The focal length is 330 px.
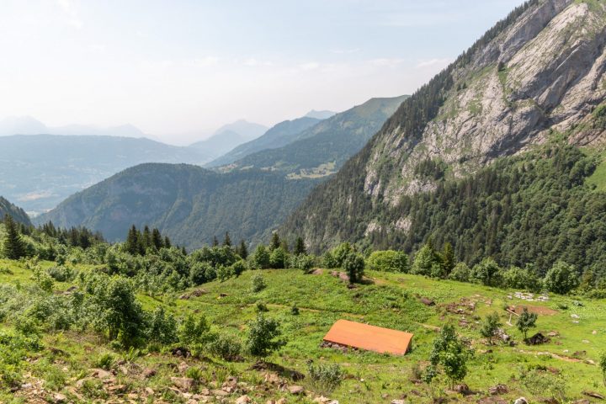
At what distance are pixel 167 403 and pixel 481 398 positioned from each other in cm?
2830

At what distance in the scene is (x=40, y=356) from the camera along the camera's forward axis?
74.6 ft

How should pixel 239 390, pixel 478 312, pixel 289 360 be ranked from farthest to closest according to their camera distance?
pixel 478 312, pixel 289 360, pixel 239 390

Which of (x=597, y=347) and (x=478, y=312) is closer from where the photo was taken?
(x=597, y=347)

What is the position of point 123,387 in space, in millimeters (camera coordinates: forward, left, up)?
(21250, 11539, -11918)

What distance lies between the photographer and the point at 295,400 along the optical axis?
83.9ft

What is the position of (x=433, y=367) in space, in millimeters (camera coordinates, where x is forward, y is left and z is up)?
(36594, -14380, -18289)

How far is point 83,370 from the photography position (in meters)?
22.2

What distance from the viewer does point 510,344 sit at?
166 feet

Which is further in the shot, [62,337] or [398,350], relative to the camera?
[398,350]

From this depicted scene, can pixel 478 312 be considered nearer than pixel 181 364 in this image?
No

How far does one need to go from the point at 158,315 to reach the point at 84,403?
1743 centimetres

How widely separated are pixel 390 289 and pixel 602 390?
4601 centimetres

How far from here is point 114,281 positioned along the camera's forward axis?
33.1m

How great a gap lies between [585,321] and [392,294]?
33.8 metres

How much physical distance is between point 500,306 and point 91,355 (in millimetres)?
70295

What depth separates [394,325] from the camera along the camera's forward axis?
206 ft

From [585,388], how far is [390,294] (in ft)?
142

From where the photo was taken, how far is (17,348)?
21484 millimetres

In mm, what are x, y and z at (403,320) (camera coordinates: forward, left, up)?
(64812, -19699, -23161)

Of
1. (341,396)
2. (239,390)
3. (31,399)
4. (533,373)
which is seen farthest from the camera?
(533,373)

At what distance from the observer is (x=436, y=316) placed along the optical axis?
6512 centimetres

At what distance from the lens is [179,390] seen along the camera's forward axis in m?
23.0
